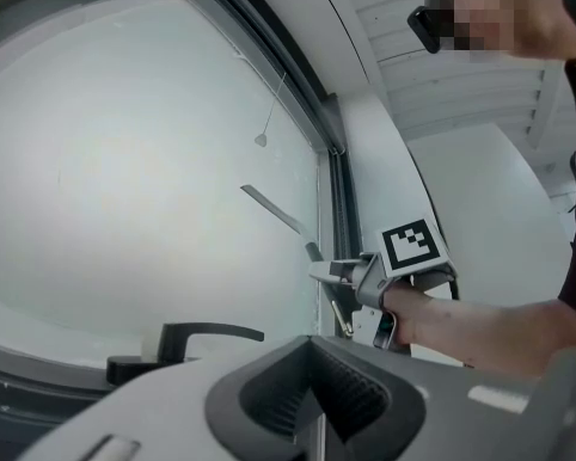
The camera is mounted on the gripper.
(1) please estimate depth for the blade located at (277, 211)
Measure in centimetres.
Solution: Approx. 38.4 cm
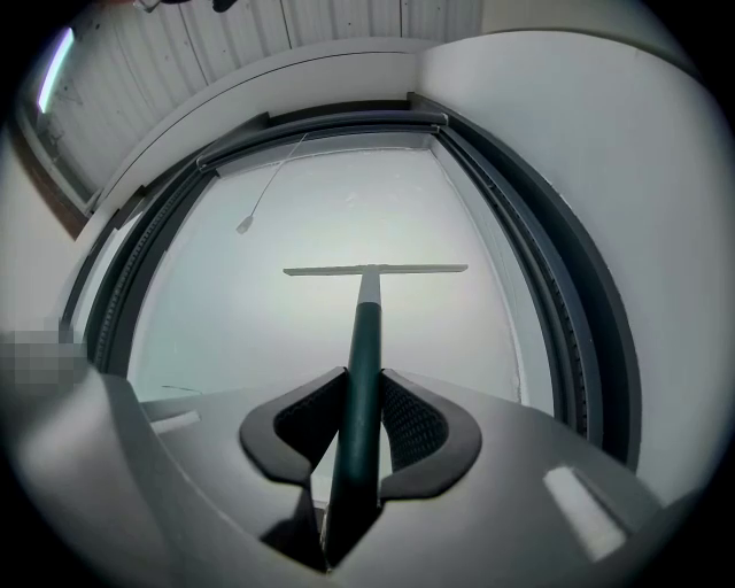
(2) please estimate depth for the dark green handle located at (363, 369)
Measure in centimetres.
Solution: Approx. 10.1 cm
